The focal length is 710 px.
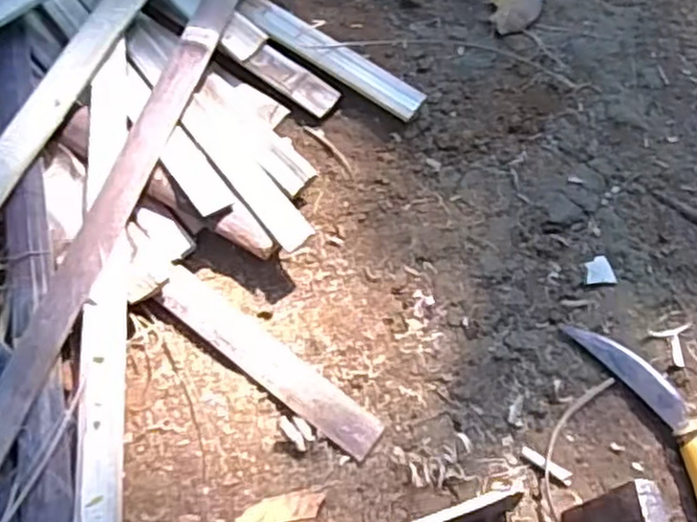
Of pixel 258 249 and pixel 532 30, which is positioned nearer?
pixel 258 249

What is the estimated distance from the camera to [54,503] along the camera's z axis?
55.1cm

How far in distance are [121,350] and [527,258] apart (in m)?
0.340

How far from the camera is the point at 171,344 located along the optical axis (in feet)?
2.040

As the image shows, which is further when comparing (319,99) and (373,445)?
(319,99)

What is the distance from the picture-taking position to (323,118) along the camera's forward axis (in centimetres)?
68.7

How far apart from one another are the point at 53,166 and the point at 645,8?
2.035 ft

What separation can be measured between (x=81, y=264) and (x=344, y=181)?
0.227 meters

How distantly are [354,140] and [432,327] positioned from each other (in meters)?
0.199

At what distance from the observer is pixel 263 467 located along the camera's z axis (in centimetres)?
57.9

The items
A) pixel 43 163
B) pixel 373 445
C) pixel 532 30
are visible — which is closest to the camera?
pixel 373 445

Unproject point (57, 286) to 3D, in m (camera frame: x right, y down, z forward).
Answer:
(-0.224, 0.016, 0.605)

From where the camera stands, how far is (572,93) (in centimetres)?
68.3

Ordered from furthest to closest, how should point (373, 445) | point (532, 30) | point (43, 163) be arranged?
point (532, 30)
point (43, 163)
point (373, 445)

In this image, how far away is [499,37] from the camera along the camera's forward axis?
2.334 ft

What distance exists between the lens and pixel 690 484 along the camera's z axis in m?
0.537

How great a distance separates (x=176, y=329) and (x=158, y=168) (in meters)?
0.139

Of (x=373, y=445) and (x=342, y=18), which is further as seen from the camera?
(x=342, y=18)

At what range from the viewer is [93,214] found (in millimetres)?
619

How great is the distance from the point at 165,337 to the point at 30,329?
0.098 metres

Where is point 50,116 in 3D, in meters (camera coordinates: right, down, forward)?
(-0.256, -0.131, 0.652)

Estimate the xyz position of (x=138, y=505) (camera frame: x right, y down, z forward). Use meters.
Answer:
(-0.150, 0.176, 0.577)

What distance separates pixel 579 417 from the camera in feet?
1.883
